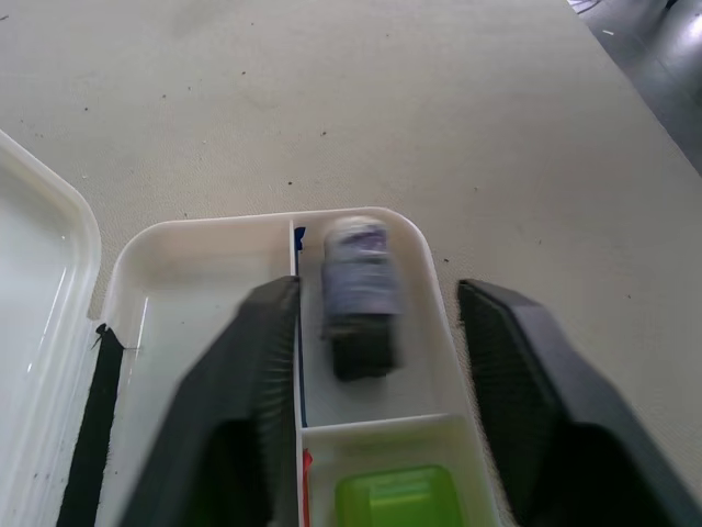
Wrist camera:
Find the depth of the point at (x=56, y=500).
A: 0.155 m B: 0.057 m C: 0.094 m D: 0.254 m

C: 0.094 m

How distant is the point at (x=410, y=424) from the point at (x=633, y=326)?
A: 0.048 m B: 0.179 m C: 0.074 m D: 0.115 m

C: 0.074 m

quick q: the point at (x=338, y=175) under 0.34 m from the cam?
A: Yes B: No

A: Yes

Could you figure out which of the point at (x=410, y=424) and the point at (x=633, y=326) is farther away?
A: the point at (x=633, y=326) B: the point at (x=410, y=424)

A: the point at (x=633, y=326)

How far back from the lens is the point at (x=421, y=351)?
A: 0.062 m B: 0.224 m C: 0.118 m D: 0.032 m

C: 0.118 m

